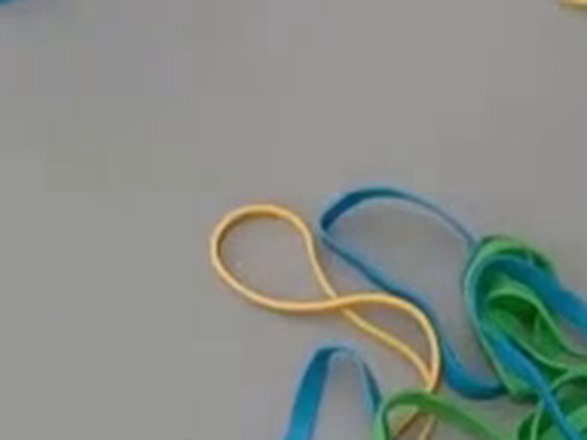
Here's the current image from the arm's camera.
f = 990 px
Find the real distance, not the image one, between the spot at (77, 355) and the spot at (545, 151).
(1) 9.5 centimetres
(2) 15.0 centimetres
2

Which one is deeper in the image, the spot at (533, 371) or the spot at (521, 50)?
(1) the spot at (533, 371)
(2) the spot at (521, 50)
2

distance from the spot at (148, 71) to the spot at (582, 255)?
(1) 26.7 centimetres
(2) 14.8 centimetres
2

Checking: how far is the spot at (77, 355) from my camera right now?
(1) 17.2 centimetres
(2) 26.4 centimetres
2

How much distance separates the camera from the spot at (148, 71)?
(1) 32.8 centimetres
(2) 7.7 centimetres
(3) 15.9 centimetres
1

